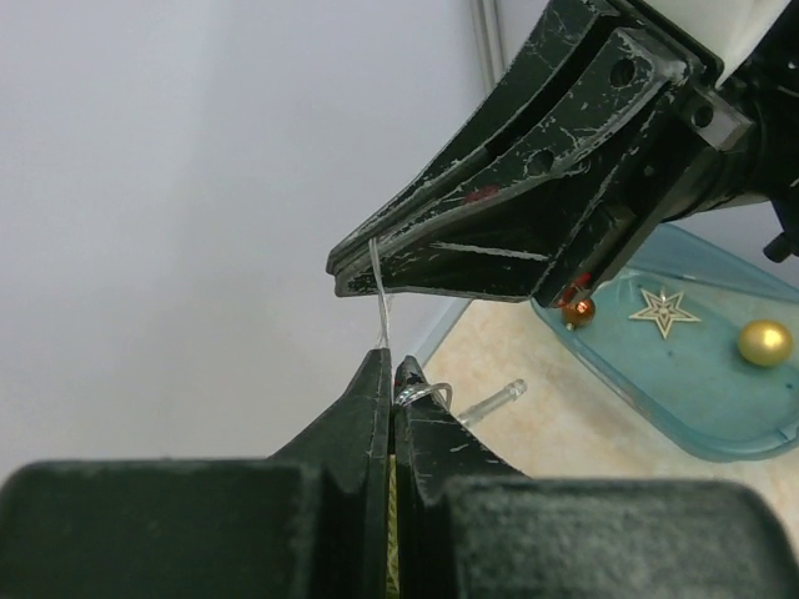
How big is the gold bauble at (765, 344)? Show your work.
Physical size: about 5.7 cm
Opposite edges: (765, 320), (765, 366)
Size in the image = 366 - 320 = 46 px
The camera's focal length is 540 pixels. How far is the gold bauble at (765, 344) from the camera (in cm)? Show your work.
Depth = focal length * physical size / size in the image = 540 * 5.7 / 46 = 66.9 cm
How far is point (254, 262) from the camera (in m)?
0.57
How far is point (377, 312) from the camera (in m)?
0.77
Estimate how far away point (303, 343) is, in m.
0.67
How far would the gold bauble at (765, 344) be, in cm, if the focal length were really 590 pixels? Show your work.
Depth = focal length * physical size / size in the image = 590 * 5.7 / 46 = 73.1 cm
